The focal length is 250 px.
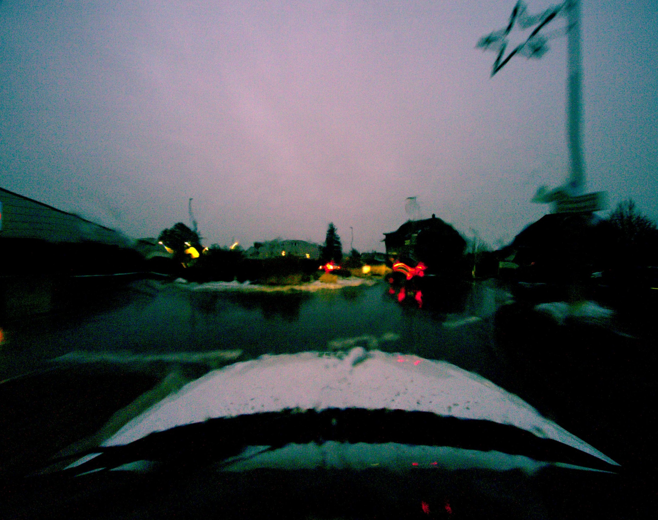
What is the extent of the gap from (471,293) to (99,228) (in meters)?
39.3

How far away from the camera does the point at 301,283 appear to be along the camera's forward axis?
41.2 ft

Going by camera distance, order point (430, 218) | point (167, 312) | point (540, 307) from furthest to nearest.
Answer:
point (430, 218), point (167, 312), point (540, 307)

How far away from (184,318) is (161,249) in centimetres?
3855

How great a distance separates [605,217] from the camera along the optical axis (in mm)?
4111

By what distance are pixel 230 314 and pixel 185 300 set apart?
9101mm

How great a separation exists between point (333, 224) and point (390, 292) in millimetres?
50114

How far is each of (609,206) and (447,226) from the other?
31.0m

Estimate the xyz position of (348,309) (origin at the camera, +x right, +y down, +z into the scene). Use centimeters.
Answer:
(44, 150, 737)

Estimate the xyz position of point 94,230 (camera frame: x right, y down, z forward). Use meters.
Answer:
(-25.30, -2.95, 26.02)

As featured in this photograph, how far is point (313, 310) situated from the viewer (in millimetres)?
7078

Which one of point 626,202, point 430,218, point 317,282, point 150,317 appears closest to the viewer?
point 626,202

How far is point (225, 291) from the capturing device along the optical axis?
36.1 ft

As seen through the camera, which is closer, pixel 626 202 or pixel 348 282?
pixel 626 202

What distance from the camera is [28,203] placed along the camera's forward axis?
2216 centimetres

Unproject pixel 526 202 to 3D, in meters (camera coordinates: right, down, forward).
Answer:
(3.66, -1.05, 4.66)

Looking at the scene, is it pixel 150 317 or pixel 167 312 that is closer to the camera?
pixel 150 317

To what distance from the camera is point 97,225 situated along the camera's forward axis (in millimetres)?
26244

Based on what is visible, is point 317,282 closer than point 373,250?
Yes

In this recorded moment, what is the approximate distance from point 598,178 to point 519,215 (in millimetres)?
1171

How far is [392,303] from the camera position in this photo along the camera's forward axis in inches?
320

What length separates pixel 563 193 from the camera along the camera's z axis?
4.44m

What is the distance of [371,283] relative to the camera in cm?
1478
